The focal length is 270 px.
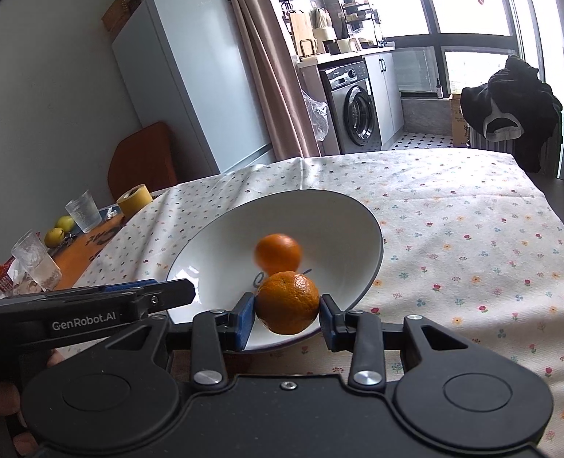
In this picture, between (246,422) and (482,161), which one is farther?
(482,161)

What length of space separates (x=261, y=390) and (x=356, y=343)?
0.112ft

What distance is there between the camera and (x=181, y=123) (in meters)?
1.011

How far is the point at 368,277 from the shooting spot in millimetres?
184

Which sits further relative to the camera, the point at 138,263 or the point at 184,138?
the point at 184,138

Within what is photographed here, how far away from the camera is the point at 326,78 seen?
142.3 centimetres

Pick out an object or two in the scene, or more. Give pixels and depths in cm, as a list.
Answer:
- yellow tape roll (135, 199): 53.6 cm
- bowl (368, 226): 23.2 cm

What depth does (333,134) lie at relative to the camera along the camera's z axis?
1572mm

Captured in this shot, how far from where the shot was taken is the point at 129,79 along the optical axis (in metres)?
1.054

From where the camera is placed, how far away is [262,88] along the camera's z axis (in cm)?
110.4

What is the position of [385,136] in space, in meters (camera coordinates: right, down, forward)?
(0.878, -0.794, 2.112)

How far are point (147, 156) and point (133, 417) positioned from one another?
1.242 m

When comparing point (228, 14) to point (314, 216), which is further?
point (228, 14)

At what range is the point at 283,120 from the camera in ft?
3.919

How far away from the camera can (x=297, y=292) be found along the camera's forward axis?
0.125m

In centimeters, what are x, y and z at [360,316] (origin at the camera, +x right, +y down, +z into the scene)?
(2.9, 3.2, 9.3)

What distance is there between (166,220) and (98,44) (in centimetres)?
129.8

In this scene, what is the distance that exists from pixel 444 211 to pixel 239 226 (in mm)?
237
